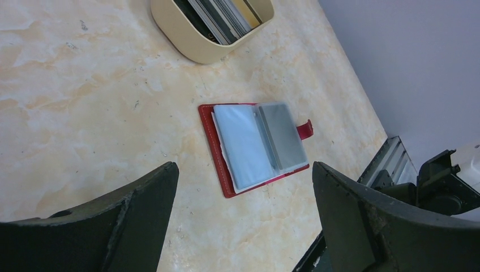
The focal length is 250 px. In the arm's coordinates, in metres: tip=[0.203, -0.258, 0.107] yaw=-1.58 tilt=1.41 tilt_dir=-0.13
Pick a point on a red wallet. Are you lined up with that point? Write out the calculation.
Red wallet: at (205, 109)
Going straight down, the gripper lands at: (176, 199)
Gap right in the picture ≈ 0.016 m
Gap up in the picture ≈ 0.100 m
Picture right, in the arm's axes = (cos(yaw), sin(yaw)) = (cos(-1.58), sin(-1.58)) = (-0.009, -1.000)
Picture up, in the arm's axes = (-sin(yaw), cos(yaw)) = (1.000, -0.009)
Move = gap right × picture right + gap up × picture up = 0.016 × (-0.009, -1.000) + 0.100 × (1.000, -0.009) = (0.100, -0.017) m
Target = tip + move = (0.203, -0.258) + (0.100, -0.017) = (0.303, -0.275) m
Length of the move = √(0.100² + (-0.017)²) = 0.101 m
Lined up (within 0.02 m)? 0.101 ≥ 0.02, so no
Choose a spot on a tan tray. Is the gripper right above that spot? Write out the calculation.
Tan tray: at (204, 51)
Going straight down, the gripper lands at: (176, 199)
Gap right in the picture ≈ -0.006 m (as if seen from straight overhead; perspective puts the point's pixel right of the landing spot)
Gap up in the picture ≈ 0.150 m
Picture right, in the arm's axes = (cos(yaw), sin(yaw)) = (cos(-1.58), sin(-1.58)) = (-0.009, -1.000)
Picture up, in the arm's axes = (-sin(yaw), cos(yaw)) = (1.000, -0.009)
Move = gap right × picture right + gap up × picture up = -0.006 × (-0.009, -1.000) + 0.150 × (1.000, -0.009) = (0.150, 0.005) m
Target = tip + move = (0.203, -0.258) + (0.150, 0.005) = (0.353, -0.253) m
Length of the move = √(0.150² + 0.005²) = 0.150 m
Lined up (within 0.02 m)? 0.150 ≥ 0.02, so no
